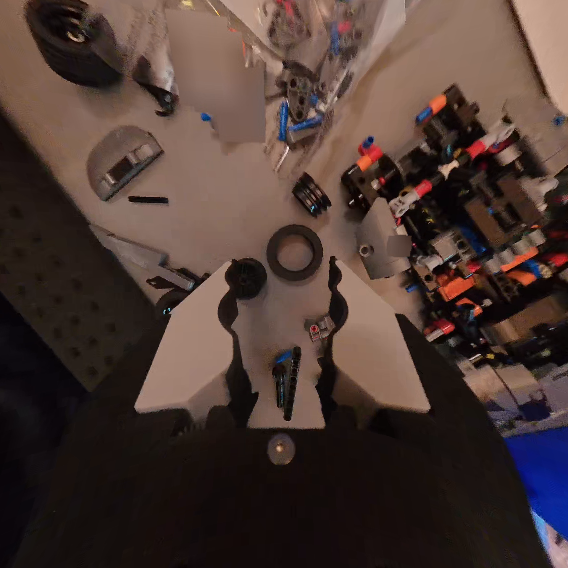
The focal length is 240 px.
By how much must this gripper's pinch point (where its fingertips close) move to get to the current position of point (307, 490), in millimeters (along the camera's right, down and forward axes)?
(4, 53, -109)

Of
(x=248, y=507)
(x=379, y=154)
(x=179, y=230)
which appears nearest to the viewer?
(x=248, y=507)

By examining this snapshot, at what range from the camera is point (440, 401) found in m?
0.063

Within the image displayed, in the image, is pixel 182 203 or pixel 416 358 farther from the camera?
pixel 182 203

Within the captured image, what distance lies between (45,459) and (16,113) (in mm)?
329

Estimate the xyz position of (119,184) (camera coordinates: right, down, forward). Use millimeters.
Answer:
(-128, -77, 185)

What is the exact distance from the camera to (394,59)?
16.0 centimetres

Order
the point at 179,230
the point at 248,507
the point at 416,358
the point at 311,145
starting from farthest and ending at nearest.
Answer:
the point at 179,230
the point at 311,145
the point at 416,358
the point at 248,507

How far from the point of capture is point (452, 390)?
65 millimetres

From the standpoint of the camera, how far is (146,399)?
0.204 ft

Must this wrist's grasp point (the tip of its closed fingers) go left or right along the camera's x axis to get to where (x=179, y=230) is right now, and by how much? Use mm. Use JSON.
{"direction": "left", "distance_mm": 87}

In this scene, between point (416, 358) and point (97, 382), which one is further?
point (97, 382)

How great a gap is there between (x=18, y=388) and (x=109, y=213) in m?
0.211

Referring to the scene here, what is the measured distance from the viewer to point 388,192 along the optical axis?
0.533ft

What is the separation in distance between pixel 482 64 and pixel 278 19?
0.450ft

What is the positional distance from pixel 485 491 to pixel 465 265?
0.402 feet

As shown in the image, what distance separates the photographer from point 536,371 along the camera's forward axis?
15.3 centimetres

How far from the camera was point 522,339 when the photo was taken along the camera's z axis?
154 mm

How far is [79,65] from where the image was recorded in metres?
0.148

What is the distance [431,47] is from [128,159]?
0.223m

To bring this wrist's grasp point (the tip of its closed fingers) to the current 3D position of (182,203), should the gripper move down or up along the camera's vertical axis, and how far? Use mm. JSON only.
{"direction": "up", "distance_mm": 50}

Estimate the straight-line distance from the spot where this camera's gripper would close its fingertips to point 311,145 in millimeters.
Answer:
92

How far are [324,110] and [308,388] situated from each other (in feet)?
0.734

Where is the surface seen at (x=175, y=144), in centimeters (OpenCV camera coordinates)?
(-8.3, -10.7, 18.3)

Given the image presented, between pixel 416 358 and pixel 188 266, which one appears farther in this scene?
pixel 188 266

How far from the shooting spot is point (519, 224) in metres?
0.119

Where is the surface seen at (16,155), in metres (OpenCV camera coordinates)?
(-0.199, -0.096, 0.177)
